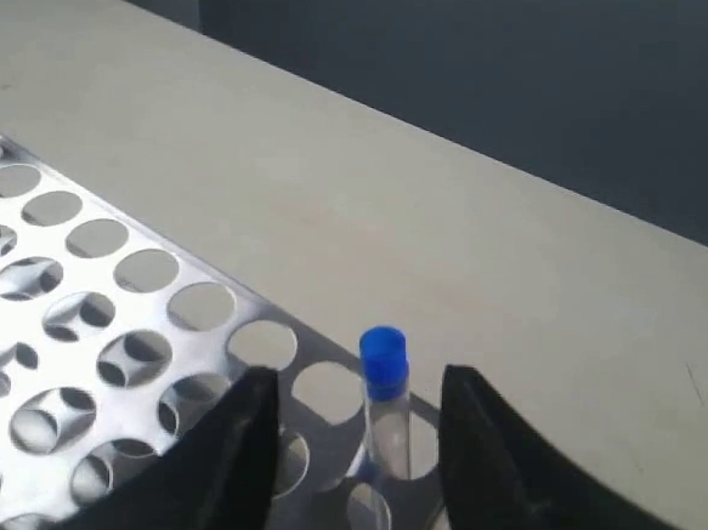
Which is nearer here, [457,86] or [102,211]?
[102,211]

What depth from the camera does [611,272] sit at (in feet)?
1.23

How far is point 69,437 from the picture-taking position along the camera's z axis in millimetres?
161

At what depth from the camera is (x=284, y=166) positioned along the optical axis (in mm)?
427

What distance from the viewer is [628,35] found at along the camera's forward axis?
61.3cm

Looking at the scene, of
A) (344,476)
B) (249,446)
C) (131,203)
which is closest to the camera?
(249,446)

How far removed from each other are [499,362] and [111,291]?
0.19 meters

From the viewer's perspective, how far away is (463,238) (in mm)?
385

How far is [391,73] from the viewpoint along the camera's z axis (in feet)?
2.74

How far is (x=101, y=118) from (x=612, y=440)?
40.1 centimetres

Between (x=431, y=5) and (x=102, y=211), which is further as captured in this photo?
(x=431, y=5)

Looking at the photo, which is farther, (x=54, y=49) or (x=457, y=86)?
(x=457, y=86)

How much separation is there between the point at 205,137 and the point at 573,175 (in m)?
0.48

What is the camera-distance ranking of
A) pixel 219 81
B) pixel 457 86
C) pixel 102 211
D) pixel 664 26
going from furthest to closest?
pixel 457 86 > pixel 664 26 > pixel 219 81 > pixel 102 211

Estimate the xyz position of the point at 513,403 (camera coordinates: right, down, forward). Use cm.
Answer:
(7.6, 6.6, 28.8)

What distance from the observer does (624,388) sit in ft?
0.99

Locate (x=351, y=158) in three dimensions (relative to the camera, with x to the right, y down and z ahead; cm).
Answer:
(-0.2, -8.0, 44.6)

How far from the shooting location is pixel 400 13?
780mm

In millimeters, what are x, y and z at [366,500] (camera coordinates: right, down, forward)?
(3, 59, 152)

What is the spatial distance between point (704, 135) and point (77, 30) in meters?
0.63

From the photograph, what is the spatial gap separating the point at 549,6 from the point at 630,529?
0.69 meters

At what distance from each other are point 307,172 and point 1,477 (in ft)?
1.00

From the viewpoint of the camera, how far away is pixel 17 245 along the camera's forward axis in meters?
0.21
